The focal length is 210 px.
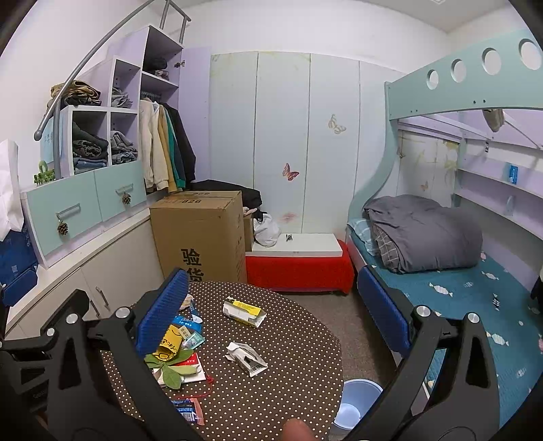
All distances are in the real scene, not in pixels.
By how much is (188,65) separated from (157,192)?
1031 mm

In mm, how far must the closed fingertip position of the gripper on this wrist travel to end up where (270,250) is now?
1332

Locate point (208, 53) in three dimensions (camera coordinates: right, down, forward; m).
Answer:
(-0.506, -1.236, 1.264)

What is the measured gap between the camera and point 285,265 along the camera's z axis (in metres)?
1.398

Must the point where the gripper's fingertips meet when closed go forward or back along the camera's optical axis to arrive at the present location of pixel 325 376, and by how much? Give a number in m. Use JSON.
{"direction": "forward", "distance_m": 0.171}

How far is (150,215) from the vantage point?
95.7 cm

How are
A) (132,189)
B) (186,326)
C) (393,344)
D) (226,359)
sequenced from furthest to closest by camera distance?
(132,189)
(186,326)
(226,359)
(393,344)

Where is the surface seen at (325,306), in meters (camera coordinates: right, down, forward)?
(0.393, 0.711, 1.380)

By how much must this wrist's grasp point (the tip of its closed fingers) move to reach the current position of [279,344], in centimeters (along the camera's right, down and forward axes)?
(1.5, 26.0, 26.2)

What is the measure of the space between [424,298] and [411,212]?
2.212 feet

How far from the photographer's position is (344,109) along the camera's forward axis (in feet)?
4.562

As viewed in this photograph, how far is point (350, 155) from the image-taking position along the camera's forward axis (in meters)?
1.496

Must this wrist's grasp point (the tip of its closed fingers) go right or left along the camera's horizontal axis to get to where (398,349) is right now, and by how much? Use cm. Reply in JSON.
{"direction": "right", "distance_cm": 4.9}

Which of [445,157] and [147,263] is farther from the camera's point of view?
[445,157]

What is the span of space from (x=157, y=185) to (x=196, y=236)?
1.366 feet

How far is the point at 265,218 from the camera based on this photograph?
1.541 m

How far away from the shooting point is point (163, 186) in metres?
1.102

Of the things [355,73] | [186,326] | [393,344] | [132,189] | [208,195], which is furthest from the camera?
[355,73]

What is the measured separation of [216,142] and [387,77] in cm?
150.6

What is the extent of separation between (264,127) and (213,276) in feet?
3.595

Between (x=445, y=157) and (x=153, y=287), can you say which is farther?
(x=445, y=157)

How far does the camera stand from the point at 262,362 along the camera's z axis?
321mm

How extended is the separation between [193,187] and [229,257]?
635mm

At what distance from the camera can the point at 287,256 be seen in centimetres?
142.9

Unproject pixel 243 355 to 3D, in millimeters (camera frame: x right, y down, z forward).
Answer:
(-53, 273, 320)

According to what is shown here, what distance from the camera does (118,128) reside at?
899 millimetres

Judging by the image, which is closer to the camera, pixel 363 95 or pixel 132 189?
pixel 132 189
